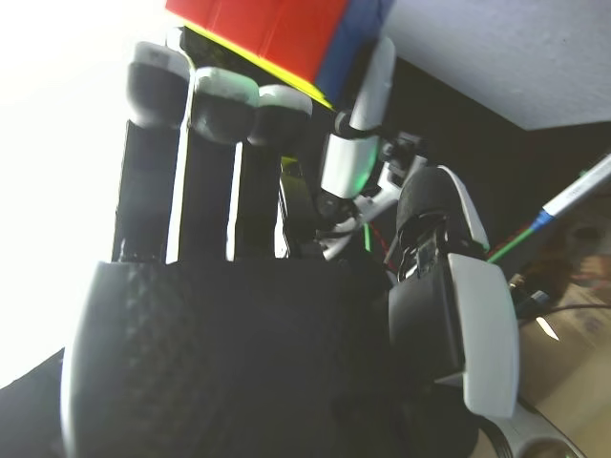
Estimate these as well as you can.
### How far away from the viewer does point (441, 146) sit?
roughly 711 mm

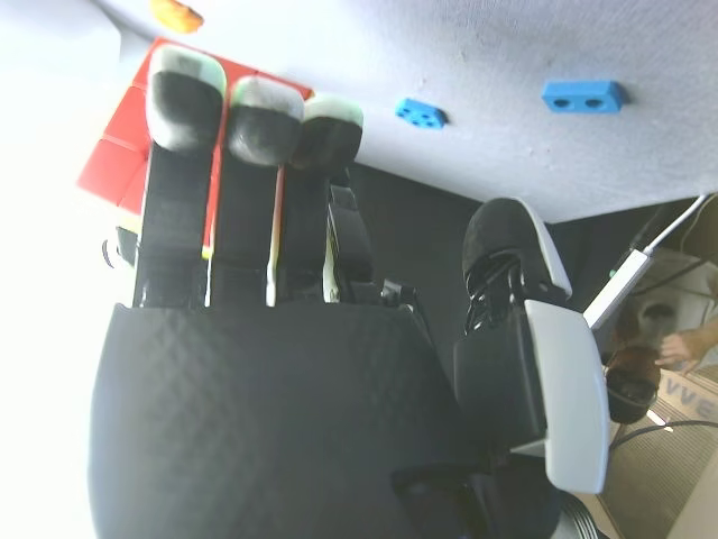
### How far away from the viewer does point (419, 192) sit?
roughly 736 mm

